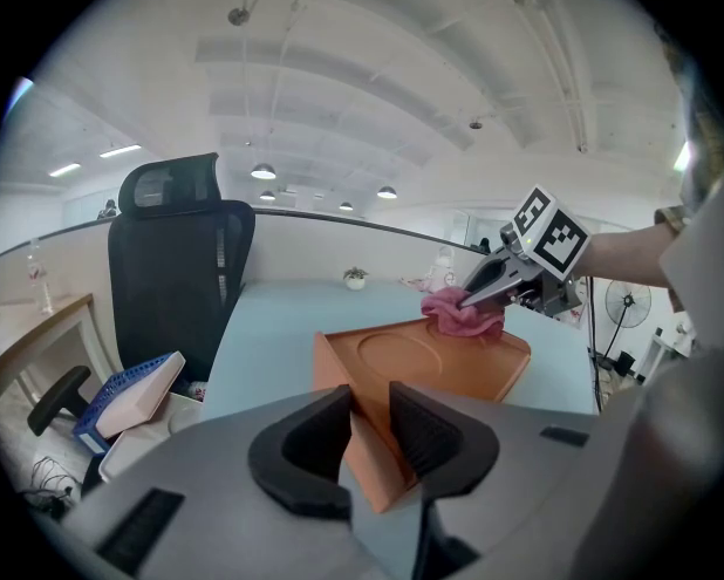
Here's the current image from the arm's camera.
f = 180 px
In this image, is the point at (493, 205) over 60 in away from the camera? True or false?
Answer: True.
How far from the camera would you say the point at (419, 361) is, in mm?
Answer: About 155 mm.
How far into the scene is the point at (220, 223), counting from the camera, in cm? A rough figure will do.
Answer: About 38 cm.
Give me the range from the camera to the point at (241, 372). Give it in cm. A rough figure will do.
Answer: About 20 cm.
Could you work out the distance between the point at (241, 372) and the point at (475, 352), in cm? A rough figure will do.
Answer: About 29 cm.
